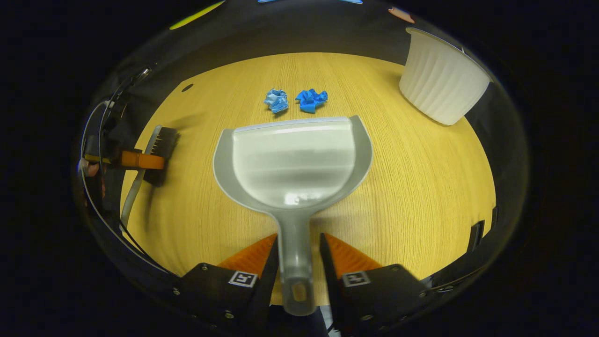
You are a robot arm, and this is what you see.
1. Is the dustpan at <295, 159> in excess of 40 centimetres from the lens?
no
2. Is pixel <288, 149> in excess of 50 centimetres from the lens?
no
3. Is pixel <290, 125> in excess of 30 centimetres from the lens?
no
4. Is pixel <260, 187> in excess of 33 centimetres from the lens?
no
5. Is pixel <405, 84> in excess of 9.1 centimetres from the lens?
yes
